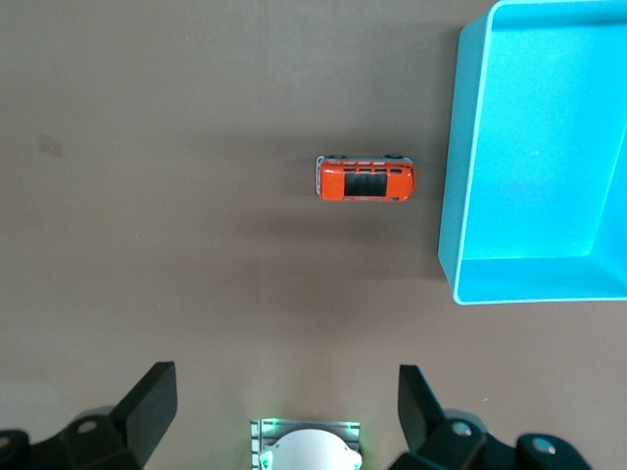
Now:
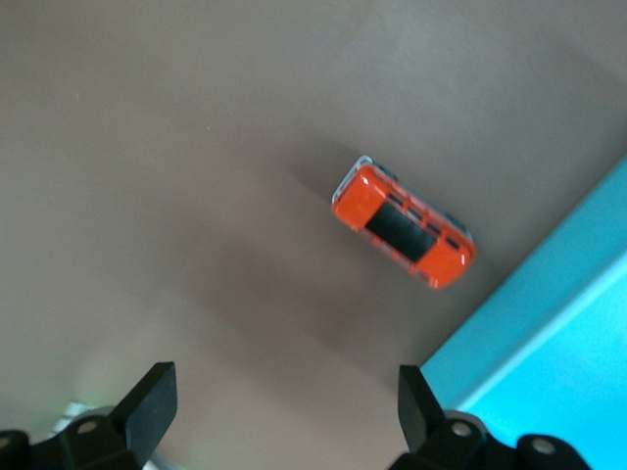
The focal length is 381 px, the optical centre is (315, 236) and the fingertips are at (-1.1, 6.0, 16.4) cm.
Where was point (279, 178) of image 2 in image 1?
[280, 201]
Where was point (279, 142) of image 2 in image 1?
[266, 181]
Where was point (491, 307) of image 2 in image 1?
[447, 188]
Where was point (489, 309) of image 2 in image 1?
[447, 190]
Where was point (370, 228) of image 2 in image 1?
[348, 194]
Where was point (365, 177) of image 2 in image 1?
[327, 169]
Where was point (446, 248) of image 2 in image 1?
[395, 175]
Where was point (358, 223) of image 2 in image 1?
[340, 196]
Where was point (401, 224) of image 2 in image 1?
[361, 180]
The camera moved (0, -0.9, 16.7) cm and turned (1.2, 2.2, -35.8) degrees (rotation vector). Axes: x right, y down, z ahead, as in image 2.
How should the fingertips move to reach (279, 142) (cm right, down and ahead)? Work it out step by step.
In image 1: (266, 181)
Lens distortion: small
Without the rotation = (266, 181) rotated by (-1.2, -2.2, 35.8) degrees = (291, 166)
Shift in y = 166 - 142 = 24 px
Pixels from centre = 166 - 236 = -70 px
Depth = (focal length * move down - pixels from centre * move ahead) / shift = (381 * (-0.9) - (-70) * 16.7) / 24 = (-342.9 - (-1169)) / 24 = 826.1 / 24 = 34.4 cm
Right of the camera = (x - centre x) * depth / focal length = (279 - 315) * 34.4 / 381 = -3.3 cm
Down from the camera = (y - centre y) * depth / focal length = (142 - 236) * 34.4 / 381 = -8.5 cm
From the fingertips = (right, down, depth) - fingertips = (-3.3, -8.5, 34.4) - (-1.1, 6.0, 16.4) = (-2.2, -14.5, 18.0) cm
Between the fingers? no
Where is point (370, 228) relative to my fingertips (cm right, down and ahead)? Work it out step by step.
In image 1: (348, 194)
Lens distortion: small, but the point shifts too little to triangulate reliably
Depth by eye ~ 29.1 cm
Right of the camera = (x - centre x) * depth / focal length = (370 - 315) * 29.1 / 381 = 4.2 cm
Down from the camera = (y - centre y) * depth / focal length = (228 - 236) * 29.1 / 381 = -0.6 cm
From the fingertips = (right, down, depth) - fingertips = (4.2, -0.6, 29.1) - (-1.1, 6.0, 16.4) = (5.3, -6.6, 12.7) cm
Between the fingers? no
